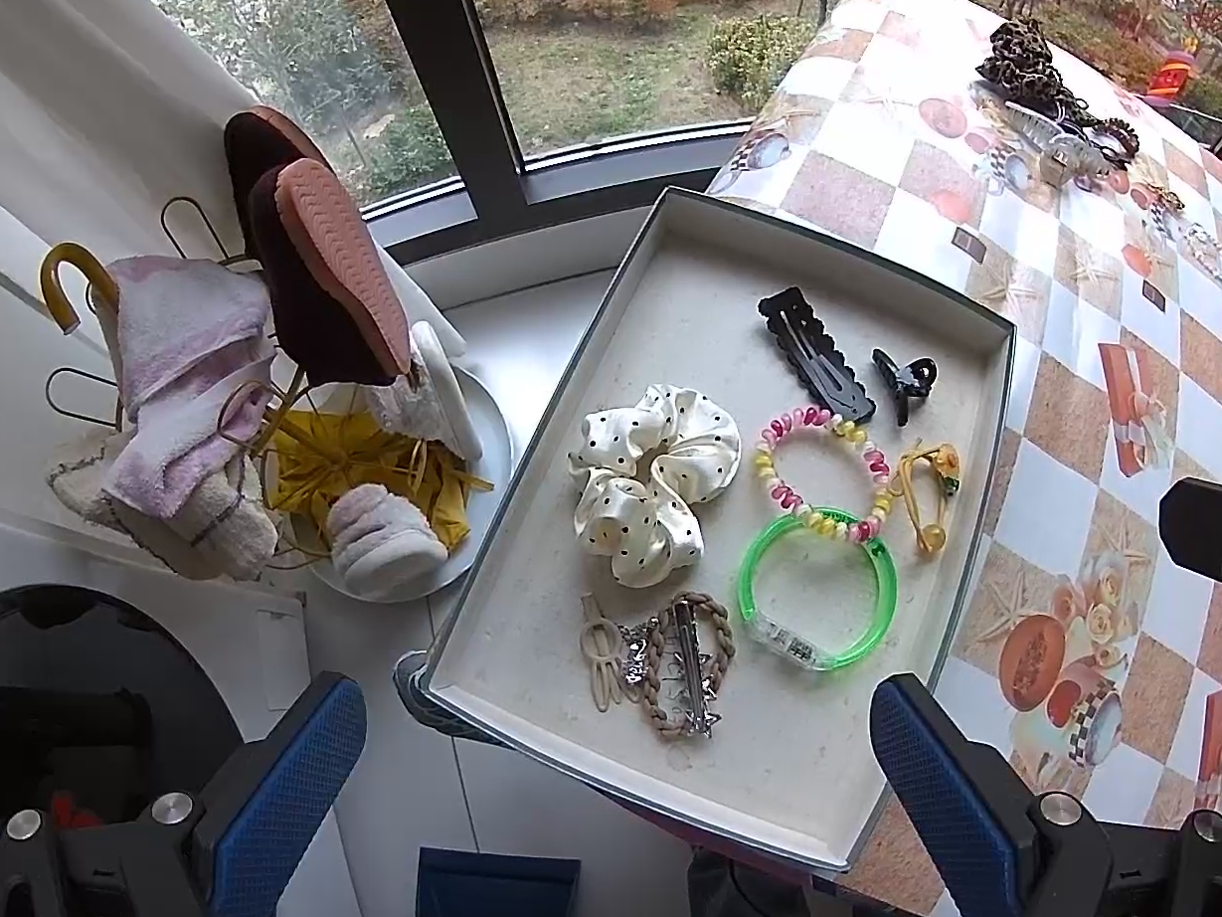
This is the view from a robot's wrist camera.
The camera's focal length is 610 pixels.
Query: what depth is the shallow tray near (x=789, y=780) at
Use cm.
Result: 26.4cm
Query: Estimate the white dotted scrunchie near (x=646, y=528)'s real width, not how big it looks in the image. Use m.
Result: 0.063m
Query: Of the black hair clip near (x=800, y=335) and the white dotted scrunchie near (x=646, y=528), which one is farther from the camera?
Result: the black hair clip
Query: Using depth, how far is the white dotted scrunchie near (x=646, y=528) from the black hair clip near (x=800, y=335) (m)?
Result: 0.143m
